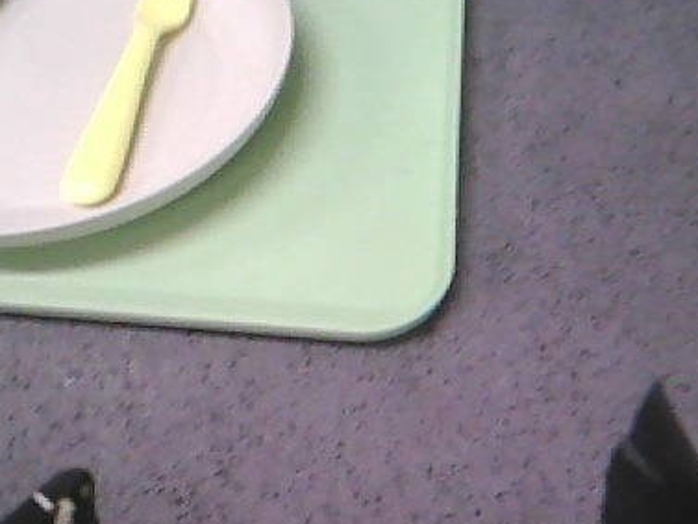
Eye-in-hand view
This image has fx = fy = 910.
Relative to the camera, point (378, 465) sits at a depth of 302 millimeters.
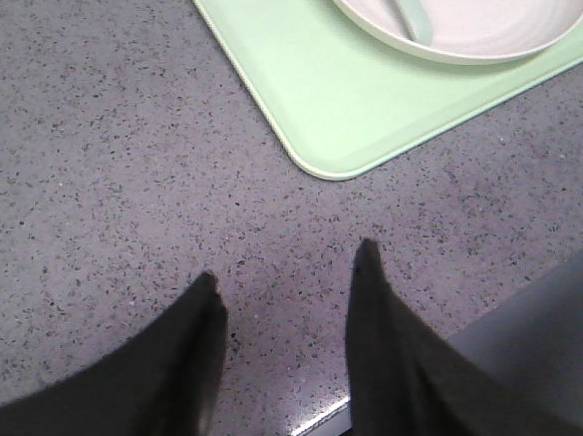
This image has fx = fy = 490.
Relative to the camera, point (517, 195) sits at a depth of 327 millimeters.
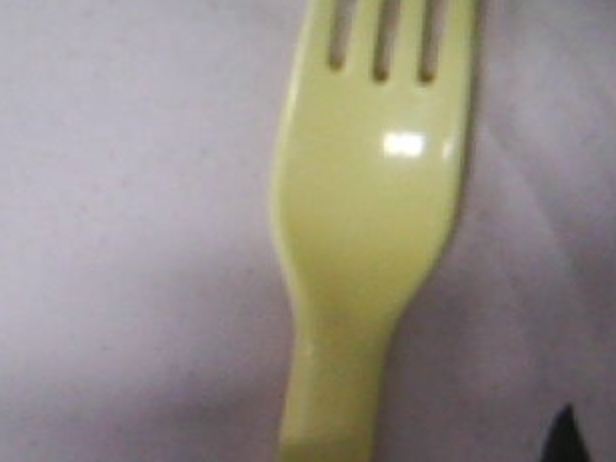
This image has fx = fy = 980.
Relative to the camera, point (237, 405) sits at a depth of 145 millimeters.
